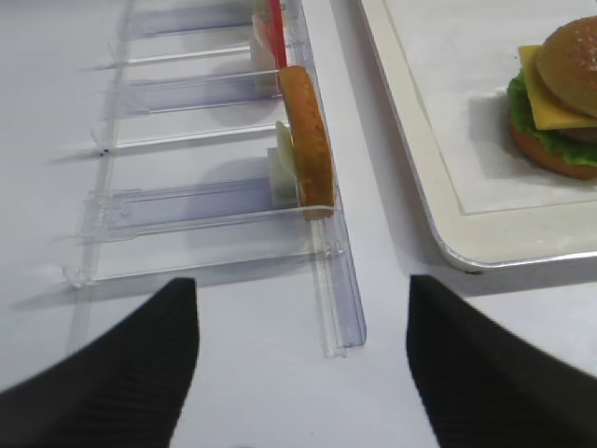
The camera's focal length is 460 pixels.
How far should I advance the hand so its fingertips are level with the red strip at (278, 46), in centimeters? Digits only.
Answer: 25
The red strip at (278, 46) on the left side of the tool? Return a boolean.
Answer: true
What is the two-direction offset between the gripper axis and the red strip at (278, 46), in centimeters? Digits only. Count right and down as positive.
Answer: [-1, -5]
